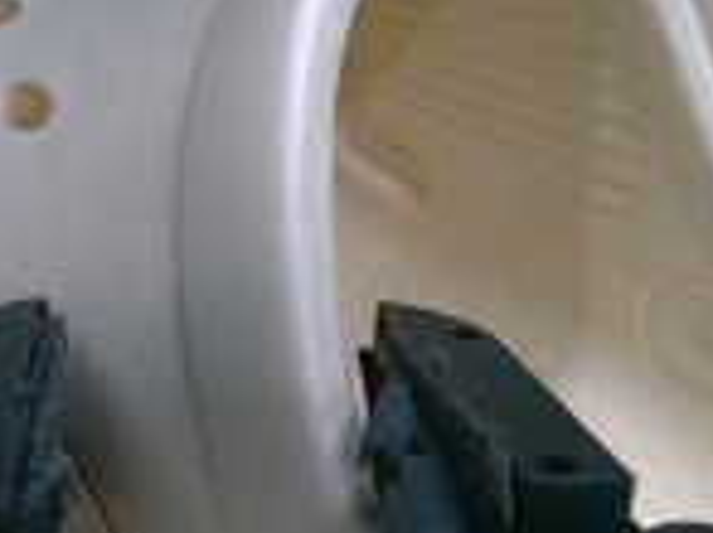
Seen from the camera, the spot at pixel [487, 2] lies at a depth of 133 mm.
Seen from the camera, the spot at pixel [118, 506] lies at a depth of 85 mm.
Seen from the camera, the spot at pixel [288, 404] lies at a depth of 76 mm.
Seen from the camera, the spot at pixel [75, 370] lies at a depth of 85 mm.
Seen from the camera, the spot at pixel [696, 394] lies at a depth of 144 mm.
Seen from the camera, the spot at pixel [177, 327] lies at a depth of 79 mm.
